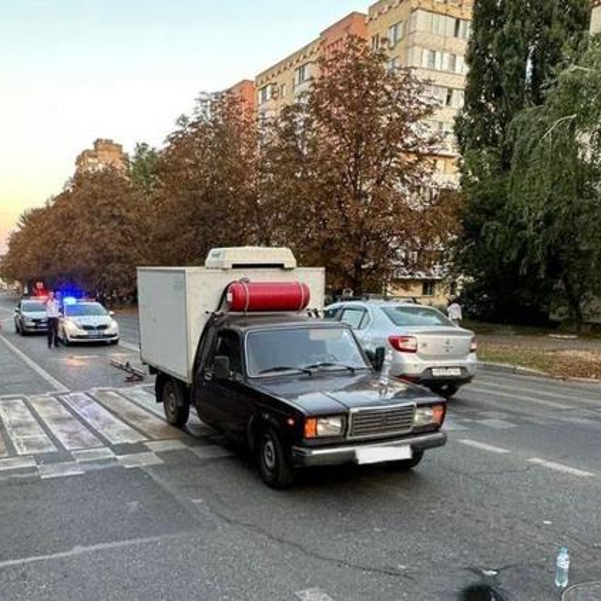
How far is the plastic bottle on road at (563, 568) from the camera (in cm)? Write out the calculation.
Edge pixels: (563, 546), (560, 589)
Real size ≈ 27.3 cm
Apparent size = √((563 - 560)² + (589 - 546)²) = 43 px
Focal length ≈ 570 px
Distance from the camera = focal length × real size / apparent size = 570 × 27.3 / 43 = 361.9 cm
